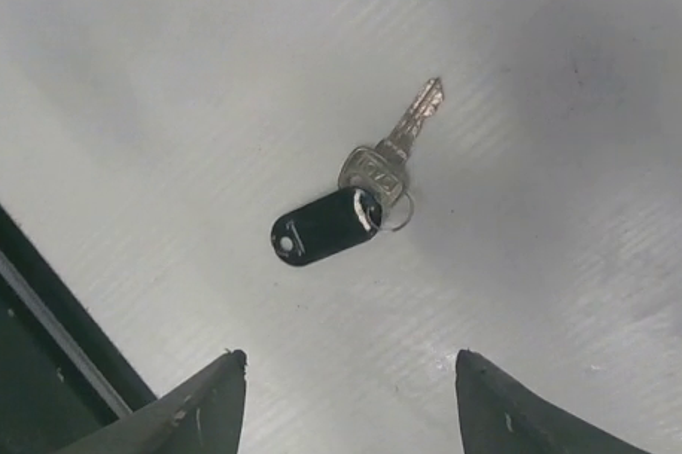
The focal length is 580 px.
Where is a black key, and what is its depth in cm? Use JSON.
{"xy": [341, 219], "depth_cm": 21.9}
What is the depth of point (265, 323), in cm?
24.9
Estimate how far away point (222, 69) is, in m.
0.22
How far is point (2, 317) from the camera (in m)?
0.29
